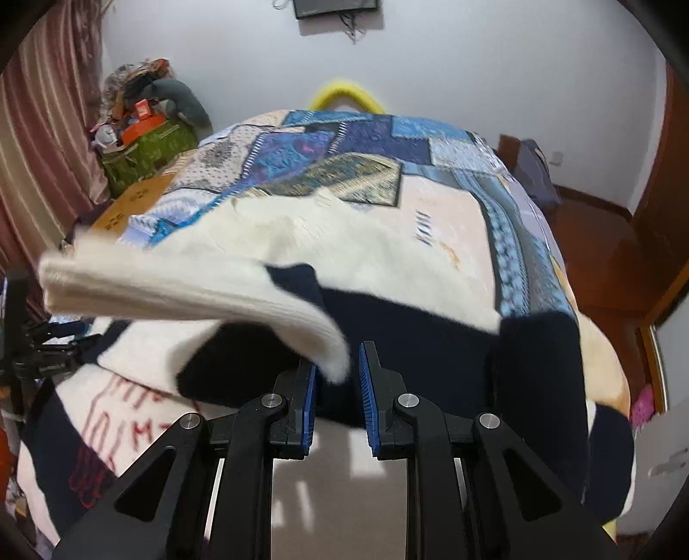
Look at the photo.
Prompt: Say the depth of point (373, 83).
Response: 104.4 cm.

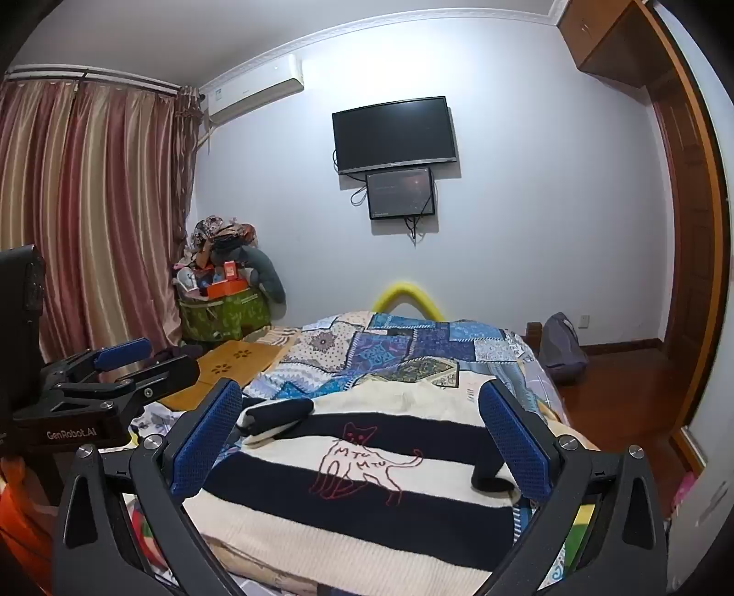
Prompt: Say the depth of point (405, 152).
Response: 147.2 cm.

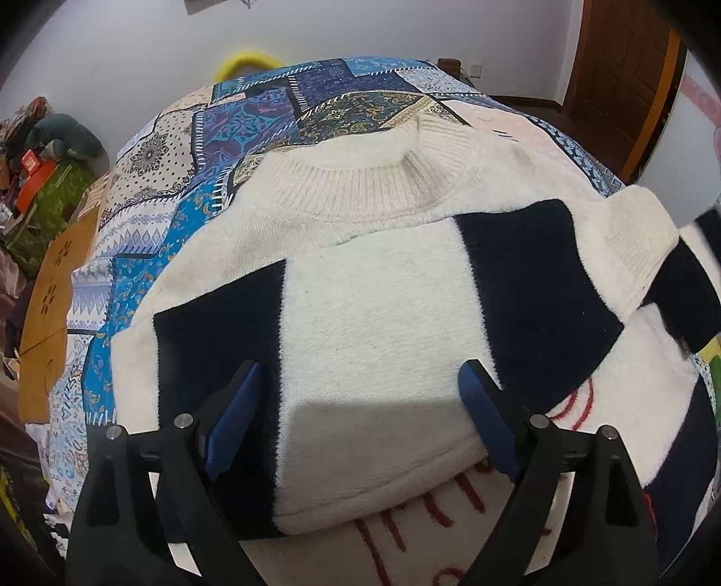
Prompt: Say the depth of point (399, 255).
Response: 13.8 cm.

